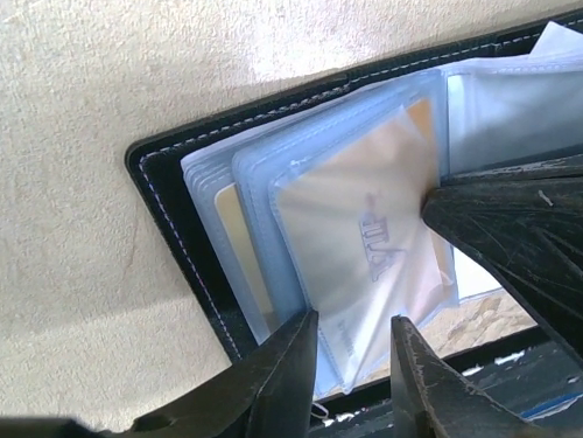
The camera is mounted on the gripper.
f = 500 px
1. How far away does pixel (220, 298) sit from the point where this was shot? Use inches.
about 6.3 in
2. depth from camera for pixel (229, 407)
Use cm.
about 8.1 cm
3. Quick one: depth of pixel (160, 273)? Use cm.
about 15.1 cm
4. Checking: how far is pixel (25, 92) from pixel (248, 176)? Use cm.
about 4.8 cm
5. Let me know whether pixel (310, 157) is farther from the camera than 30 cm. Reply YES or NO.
NO
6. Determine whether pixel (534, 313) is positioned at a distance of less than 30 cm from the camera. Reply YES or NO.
YES
